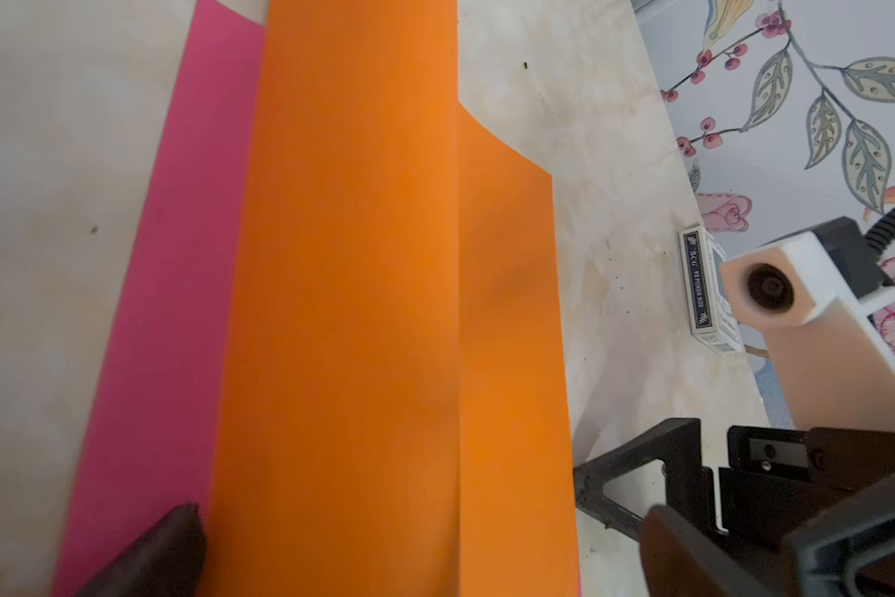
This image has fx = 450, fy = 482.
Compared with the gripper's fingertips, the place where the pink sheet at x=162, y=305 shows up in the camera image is higher.
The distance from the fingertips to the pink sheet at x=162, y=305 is 3 inches.
